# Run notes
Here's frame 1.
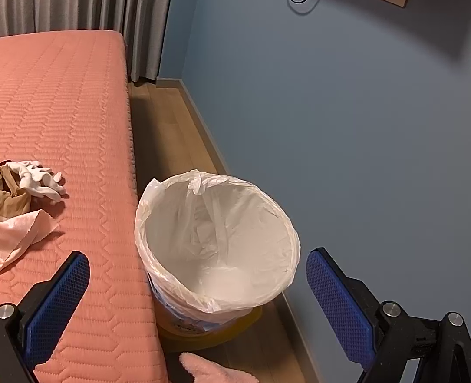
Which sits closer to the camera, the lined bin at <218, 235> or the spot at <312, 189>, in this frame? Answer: The lined bin at <218, 235>
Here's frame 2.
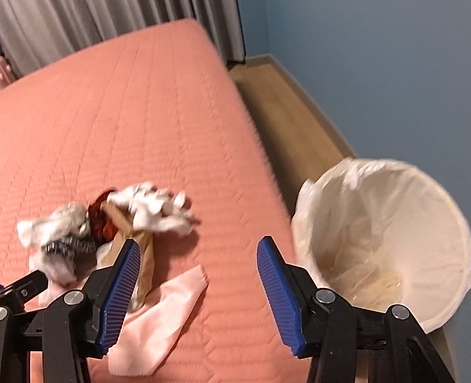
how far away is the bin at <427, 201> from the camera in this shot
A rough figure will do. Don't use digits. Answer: Thirty-one centimetres
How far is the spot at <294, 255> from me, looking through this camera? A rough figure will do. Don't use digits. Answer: Twenty-eight centimetres
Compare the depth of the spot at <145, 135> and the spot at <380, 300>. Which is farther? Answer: The spot at <145, 135>
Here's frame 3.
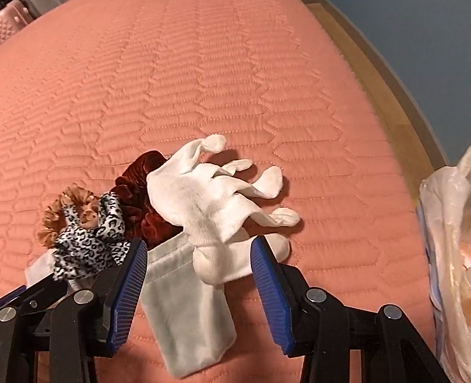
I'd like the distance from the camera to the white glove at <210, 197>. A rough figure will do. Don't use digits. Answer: Eighteen centimetres
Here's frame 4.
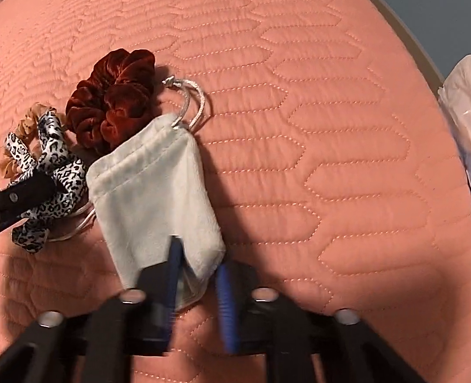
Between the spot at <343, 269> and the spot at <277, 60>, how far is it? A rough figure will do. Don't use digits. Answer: Eleven centimetres
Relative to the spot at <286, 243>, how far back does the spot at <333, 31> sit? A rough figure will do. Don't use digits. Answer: Three centimetres
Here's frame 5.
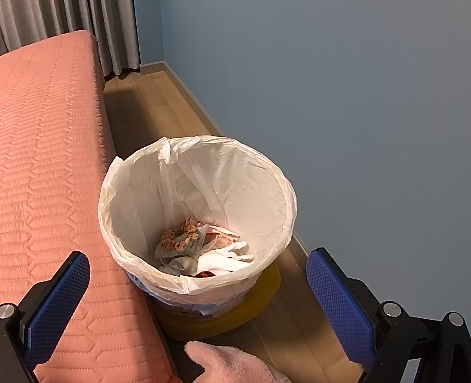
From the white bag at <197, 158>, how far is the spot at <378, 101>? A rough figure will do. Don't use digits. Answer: Thirty-four centimetres
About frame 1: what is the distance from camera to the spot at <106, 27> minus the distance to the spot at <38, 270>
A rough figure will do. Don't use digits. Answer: Ninety-nine centimetres
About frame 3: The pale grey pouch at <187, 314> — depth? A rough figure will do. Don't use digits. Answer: Sixteen centimetres
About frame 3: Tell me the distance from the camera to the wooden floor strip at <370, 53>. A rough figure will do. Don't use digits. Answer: Ninety centimetres
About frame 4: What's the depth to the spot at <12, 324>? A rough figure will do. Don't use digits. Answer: Twelve centimetres
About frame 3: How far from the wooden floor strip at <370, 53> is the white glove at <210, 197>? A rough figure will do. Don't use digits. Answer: One hundred nine centimetres
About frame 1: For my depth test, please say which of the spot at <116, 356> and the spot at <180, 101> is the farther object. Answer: The spot at <180, 101>
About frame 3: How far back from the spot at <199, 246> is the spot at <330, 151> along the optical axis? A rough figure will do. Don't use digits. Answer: Four centimetres
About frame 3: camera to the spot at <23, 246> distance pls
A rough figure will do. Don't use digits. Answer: Twenty-two centimetres
